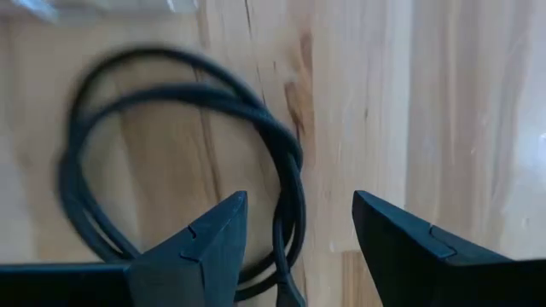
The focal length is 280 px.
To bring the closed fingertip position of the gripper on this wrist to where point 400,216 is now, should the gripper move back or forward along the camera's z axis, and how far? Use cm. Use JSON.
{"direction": "back", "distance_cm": 2.8}

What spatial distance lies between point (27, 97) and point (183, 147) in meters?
0.072

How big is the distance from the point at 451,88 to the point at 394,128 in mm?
32

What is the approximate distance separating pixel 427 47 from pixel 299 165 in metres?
0.079

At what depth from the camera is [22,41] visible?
0.388 feet

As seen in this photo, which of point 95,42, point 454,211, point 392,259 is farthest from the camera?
point 454,211

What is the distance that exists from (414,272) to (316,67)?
0.090 meters

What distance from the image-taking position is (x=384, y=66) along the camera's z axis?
0.125 metres

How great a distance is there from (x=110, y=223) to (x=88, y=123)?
1.93 inches

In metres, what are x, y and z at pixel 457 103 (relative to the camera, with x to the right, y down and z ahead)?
(0.085, -0.024, 0.130)

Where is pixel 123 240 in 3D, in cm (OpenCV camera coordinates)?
(-7.6, 4.3, 13.5)

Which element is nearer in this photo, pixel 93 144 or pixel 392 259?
pixel 392 259

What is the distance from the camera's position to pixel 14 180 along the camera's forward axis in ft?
0.430

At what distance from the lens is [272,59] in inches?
4.84

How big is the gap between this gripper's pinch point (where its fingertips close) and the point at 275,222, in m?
0.032

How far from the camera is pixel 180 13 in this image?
4.64 inches

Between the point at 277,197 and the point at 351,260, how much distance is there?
2.09 inches

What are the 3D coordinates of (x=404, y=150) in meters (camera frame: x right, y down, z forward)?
(0.061, -0.002, 0.134)

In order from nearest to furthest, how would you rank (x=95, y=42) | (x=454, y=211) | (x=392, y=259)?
(x=392, y=259), (x=95, y=42), (x=454, y=211)

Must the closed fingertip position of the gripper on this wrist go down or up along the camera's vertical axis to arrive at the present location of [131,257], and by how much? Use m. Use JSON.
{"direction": "down", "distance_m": 0.032}

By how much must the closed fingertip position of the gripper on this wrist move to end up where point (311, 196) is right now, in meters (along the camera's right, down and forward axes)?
(0.006, 0.002, 0.028)

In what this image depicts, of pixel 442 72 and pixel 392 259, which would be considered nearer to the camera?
pixel 392 259

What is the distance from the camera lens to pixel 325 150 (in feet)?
0.435

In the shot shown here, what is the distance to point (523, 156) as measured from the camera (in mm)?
136

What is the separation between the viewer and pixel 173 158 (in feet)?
0.430

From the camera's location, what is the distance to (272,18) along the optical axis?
119 mm

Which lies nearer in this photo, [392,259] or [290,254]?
[392,259]
